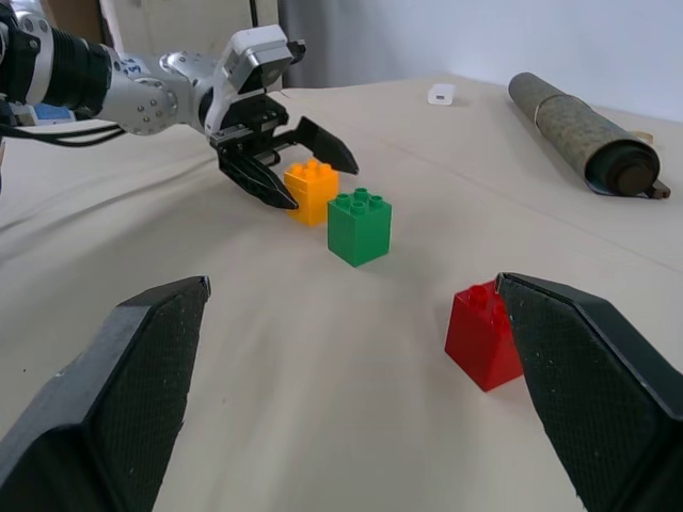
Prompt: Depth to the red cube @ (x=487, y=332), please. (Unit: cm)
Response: 18.7

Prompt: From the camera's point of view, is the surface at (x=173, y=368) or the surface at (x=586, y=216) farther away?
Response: surface at (x=586, y=216)

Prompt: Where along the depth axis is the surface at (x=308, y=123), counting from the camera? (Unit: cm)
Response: 38.4

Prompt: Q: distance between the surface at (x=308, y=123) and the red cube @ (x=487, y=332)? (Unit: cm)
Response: 26.6

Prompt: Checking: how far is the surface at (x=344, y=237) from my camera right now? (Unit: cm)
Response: 28.7

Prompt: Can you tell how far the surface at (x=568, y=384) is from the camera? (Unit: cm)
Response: 7.4

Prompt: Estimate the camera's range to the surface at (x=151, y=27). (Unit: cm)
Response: 105.3

